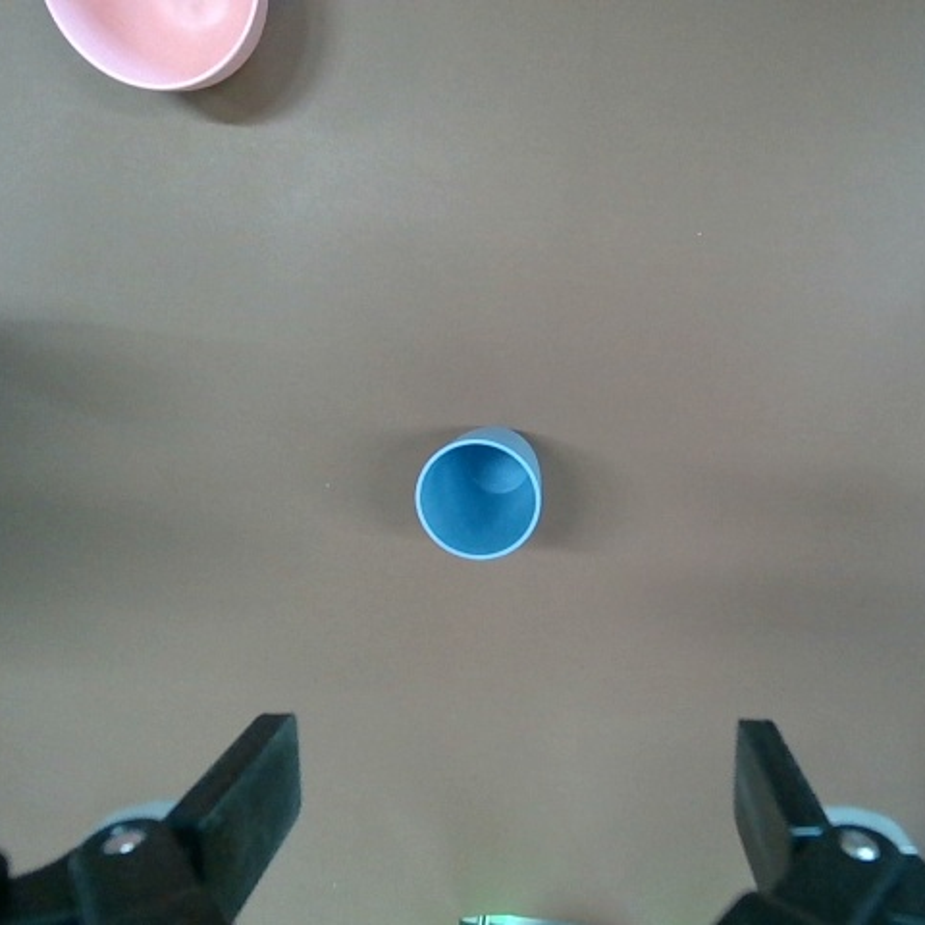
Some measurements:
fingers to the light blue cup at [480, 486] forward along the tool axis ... 41 centimetres.
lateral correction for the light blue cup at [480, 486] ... Left 6 centimetres.
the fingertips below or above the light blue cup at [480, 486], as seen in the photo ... Below.
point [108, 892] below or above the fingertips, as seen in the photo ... Below.
